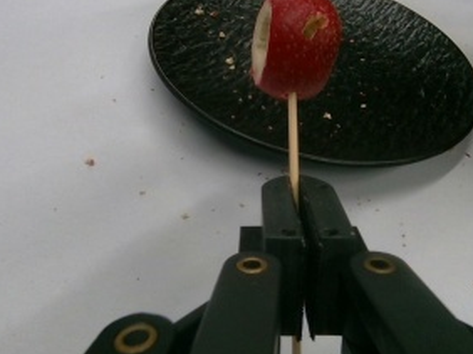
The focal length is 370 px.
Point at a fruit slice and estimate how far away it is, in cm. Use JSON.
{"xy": [297, 27], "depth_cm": 9.5}
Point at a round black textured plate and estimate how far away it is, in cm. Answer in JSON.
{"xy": [393, 113], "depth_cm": 21.4}
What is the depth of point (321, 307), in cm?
7.9
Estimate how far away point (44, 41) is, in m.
0.23
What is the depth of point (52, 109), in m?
0.20
